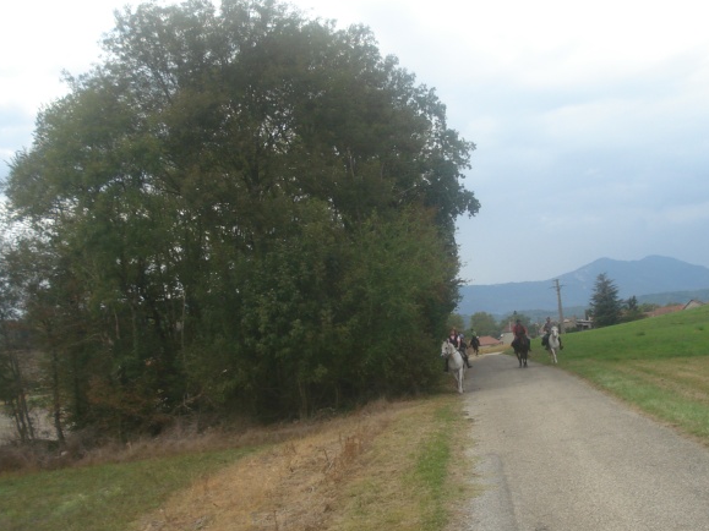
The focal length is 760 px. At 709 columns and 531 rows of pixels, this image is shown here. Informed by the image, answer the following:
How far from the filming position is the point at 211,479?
51.8 ft

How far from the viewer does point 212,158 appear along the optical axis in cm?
2650

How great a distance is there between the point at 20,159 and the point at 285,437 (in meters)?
14.8

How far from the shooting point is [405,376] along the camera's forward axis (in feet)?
83.5

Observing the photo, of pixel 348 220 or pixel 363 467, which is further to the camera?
pixel 348 220

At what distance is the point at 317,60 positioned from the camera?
1094 inches

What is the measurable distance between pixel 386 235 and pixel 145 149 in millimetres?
8782

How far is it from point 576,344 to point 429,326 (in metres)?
18.0

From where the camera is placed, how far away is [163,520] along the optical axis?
12570 mm

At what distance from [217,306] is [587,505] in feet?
62.7

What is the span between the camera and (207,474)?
16795 mm

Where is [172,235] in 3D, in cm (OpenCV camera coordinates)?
(-642, -106, 2664)

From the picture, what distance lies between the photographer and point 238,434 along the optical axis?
2354 cm

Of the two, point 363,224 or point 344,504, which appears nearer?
point 344,504

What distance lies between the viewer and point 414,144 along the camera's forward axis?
3382 centimetres

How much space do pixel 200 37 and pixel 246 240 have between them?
7469 mm

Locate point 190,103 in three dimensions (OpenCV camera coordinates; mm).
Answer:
(-5505, -5449, 25340)

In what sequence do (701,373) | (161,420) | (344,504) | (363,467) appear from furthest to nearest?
(161,420) > (701,373) > (363,467) > (344,504)

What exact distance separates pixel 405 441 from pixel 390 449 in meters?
0.75

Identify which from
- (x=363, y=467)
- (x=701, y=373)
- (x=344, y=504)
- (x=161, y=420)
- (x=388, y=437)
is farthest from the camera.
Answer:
(x=161, y=420)

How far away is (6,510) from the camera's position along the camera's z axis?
16.9 meters

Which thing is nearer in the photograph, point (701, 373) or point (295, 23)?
point (701, 373)

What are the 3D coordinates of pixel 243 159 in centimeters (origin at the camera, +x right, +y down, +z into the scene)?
(-396, -377, 2685)
